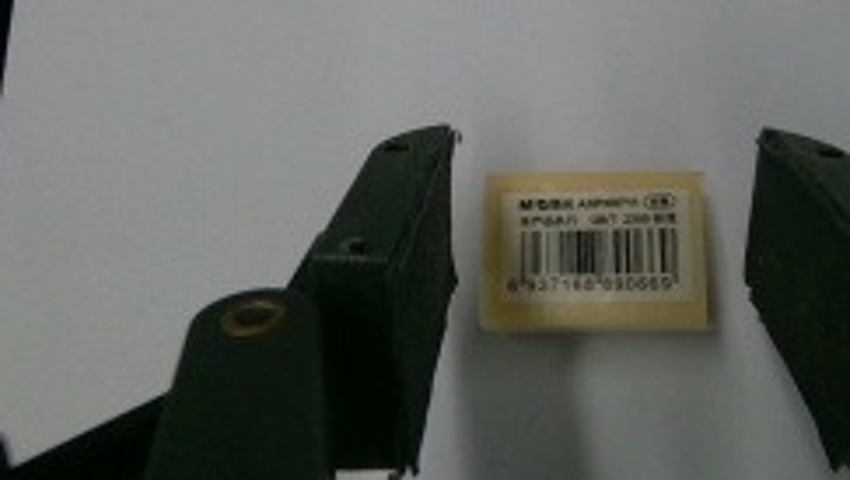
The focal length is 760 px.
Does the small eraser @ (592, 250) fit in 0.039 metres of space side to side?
Yes
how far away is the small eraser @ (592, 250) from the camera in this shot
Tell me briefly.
Along the camera's viewing axis, the small eraser @ (592, 250) is 4.3 inches out.
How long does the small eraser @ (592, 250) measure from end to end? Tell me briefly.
The estimate for the length of the small eraser @ (592, 250) is 1.2 inches.
